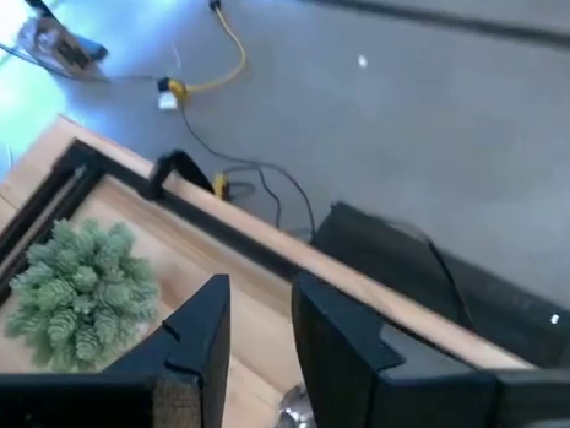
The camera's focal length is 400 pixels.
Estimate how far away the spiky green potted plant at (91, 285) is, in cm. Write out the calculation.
Actual span ≈ 13.1 cm
Edge pixels: (29, 345), (131, 248)
Span in the image = √((131 - 29)² + (345 - 248)²) = 141 px
Depth = focal length × actual span / span in the image = 400 × 13.1 / 141 = 37.2 cm
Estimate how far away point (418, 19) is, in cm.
159.3
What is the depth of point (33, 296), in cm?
35.8
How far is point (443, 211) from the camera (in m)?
1.244
